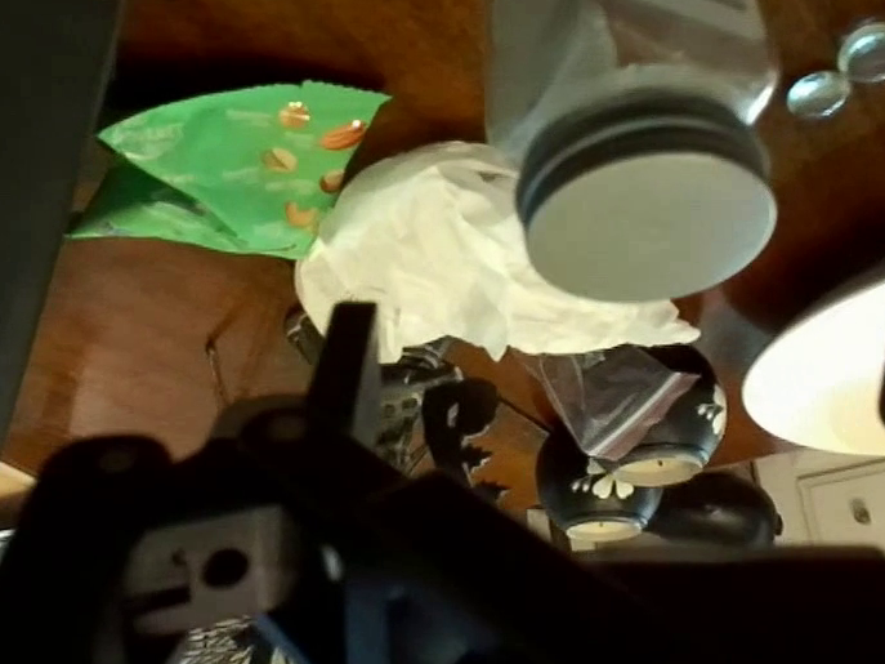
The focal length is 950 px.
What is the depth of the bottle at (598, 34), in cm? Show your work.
Physical size ≈ 5.2 cm
Edge pixels: (489, 38), (766, 28)
Size in pixels = √((766 - 489)² + (38 - 28)²) = 277 px
Depth = focal length · physical size / size in pixels = 950 · 5.2 / 277 = 17.8 cm
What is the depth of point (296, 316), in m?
0.402
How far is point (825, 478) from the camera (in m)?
1.886
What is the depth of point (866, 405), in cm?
45.3
